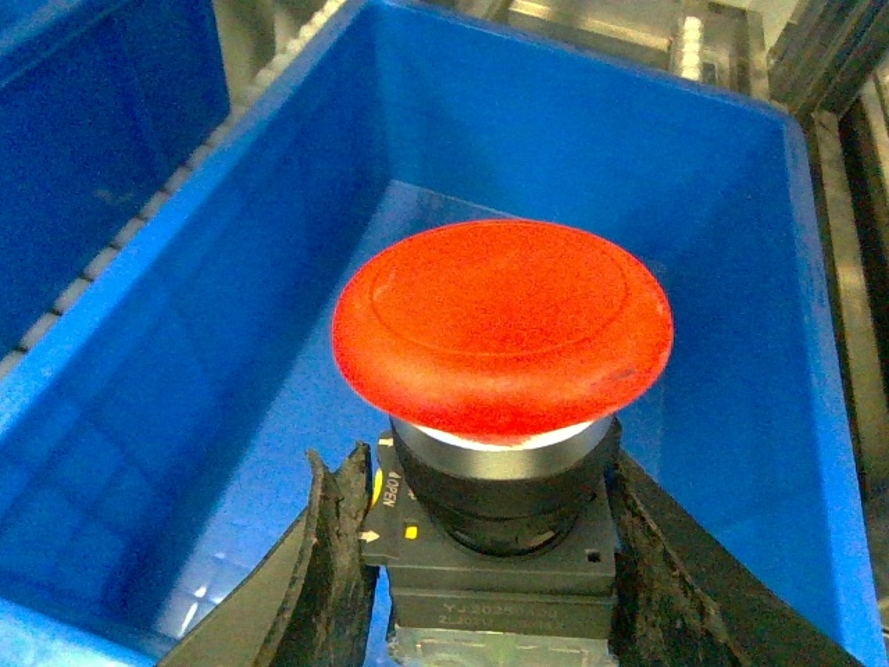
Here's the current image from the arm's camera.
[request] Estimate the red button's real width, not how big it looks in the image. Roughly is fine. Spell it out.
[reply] four centimetres
